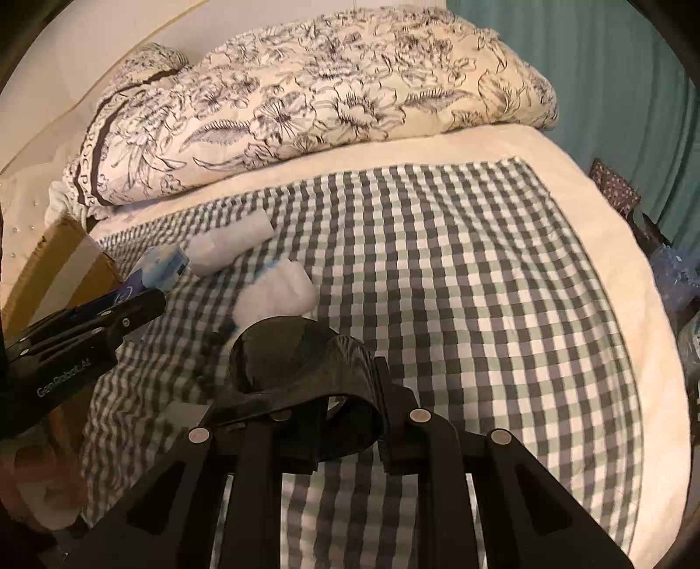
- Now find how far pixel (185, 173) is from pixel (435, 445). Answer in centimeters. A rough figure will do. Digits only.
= 50
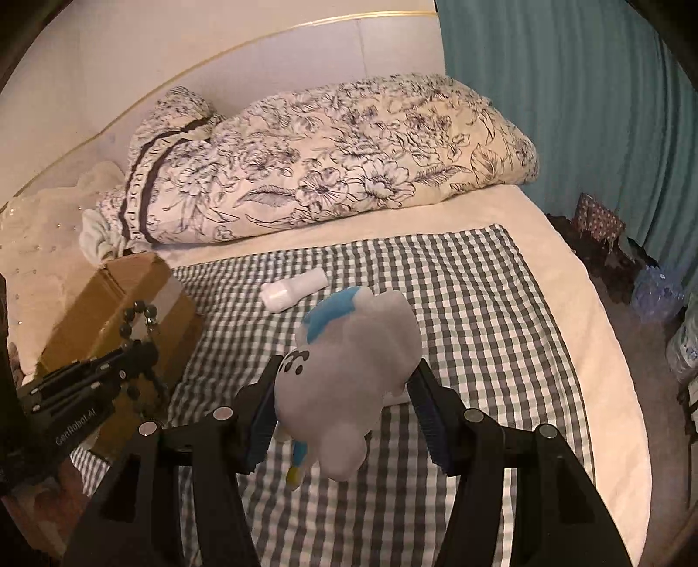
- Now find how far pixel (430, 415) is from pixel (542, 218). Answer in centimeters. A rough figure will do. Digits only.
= 54
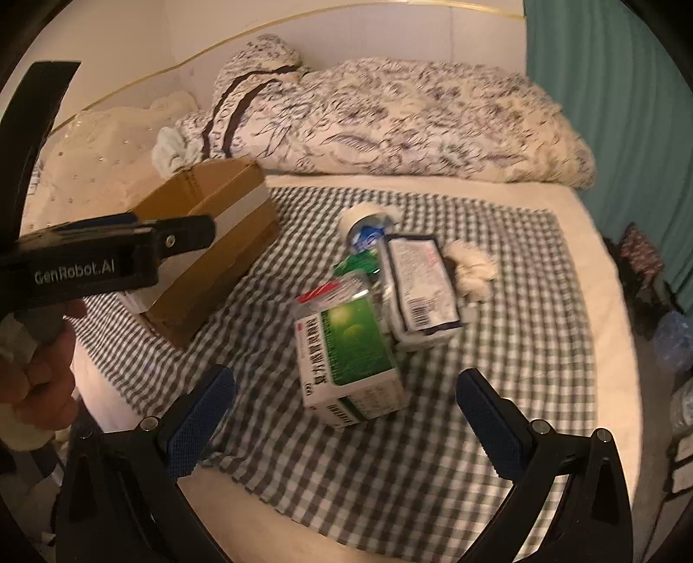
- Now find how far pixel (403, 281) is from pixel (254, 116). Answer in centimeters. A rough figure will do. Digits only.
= 61
